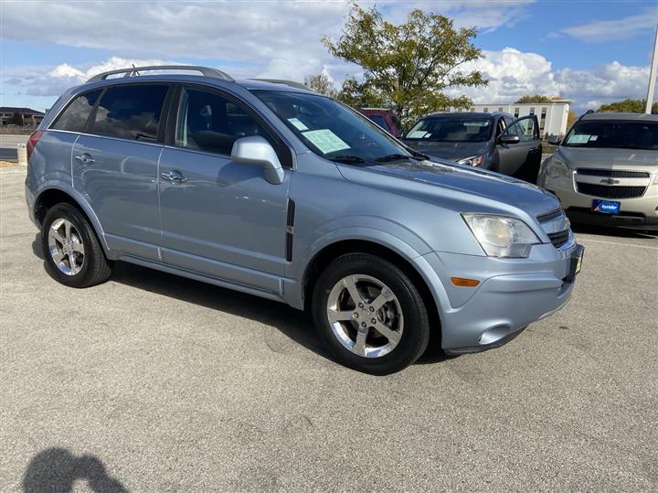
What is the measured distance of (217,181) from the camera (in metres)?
3.66

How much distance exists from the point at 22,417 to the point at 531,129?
11.3 m

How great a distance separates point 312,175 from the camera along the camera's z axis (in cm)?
337

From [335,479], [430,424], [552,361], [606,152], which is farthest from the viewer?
[606,152]

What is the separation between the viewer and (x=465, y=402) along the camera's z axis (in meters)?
3.02

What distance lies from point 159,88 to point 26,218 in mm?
5020

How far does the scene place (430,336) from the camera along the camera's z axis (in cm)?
328

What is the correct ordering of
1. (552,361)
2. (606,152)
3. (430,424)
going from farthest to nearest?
(606,152)
(552,361)
(430,424)

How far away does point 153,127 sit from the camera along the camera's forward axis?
412 cm

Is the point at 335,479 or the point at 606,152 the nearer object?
the point at 335,479

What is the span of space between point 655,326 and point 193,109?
394 centimetres

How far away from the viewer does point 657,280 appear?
545 centimetres

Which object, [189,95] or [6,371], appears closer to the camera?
[6,371]

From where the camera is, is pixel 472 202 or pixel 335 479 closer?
pixel 335 479

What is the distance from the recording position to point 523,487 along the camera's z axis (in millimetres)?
2338

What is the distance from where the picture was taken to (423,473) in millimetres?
2418

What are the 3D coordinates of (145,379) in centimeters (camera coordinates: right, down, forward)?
(-109, 79, 319)

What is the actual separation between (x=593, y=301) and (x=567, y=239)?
159 cm

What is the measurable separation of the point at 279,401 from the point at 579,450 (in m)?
1.54

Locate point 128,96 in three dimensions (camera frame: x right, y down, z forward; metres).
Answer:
(-1.63, -1.22, 4.36)

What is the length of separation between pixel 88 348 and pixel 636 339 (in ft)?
12.8

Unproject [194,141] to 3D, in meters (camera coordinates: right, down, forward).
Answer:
(-0.98, -0.77, 3.91)

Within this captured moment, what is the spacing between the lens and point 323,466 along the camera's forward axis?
8.02 ft
